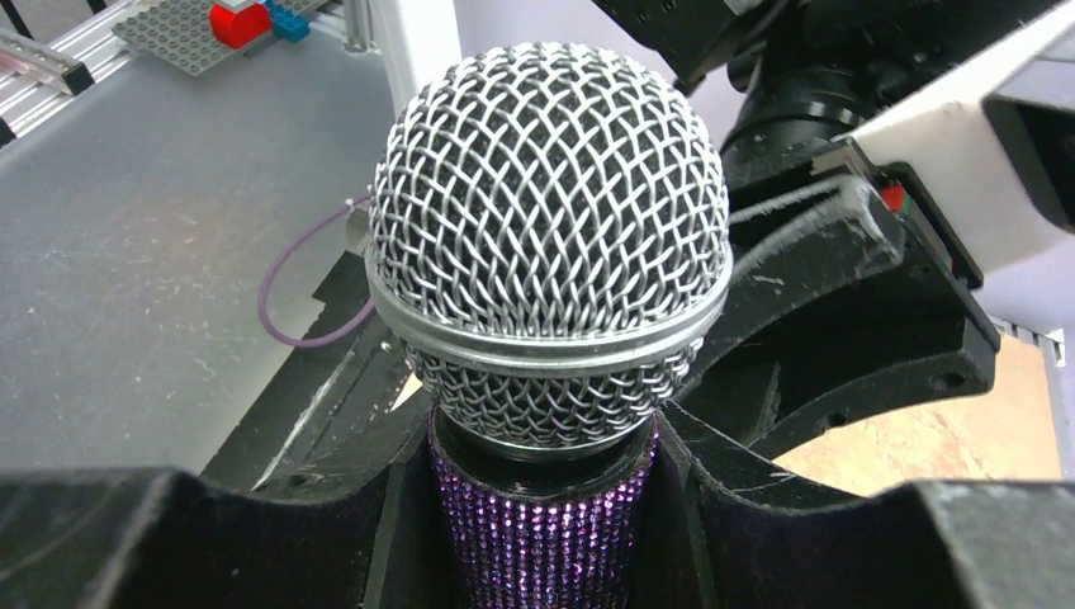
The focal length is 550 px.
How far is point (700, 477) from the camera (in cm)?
7.7
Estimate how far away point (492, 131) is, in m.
0.066
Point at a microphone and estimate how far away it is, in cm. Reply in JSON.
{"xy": [550, 250], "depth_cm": 6.5}
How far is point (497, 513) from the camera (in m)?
0.088
